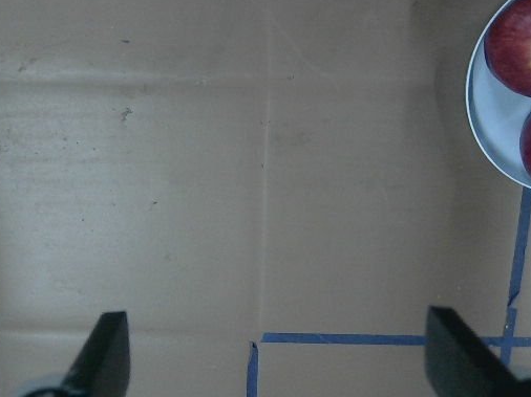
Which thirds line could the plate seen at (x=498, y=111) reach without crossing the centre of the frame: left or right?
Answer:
Right
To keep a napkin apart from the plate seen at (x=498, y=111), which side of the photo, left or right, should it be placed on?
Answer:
Left
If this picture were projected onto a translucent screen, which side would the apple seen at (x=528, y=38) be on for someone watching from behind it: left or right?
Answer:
Left
